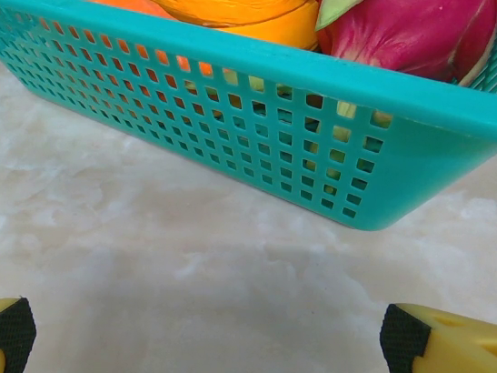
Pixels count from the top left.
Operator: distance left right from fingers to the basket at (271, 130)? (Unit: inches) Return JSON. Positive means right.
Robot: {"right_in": 1.0}
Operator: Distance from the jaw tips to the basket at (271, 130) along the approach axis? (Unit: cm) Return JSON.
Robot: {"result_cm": 7.1}
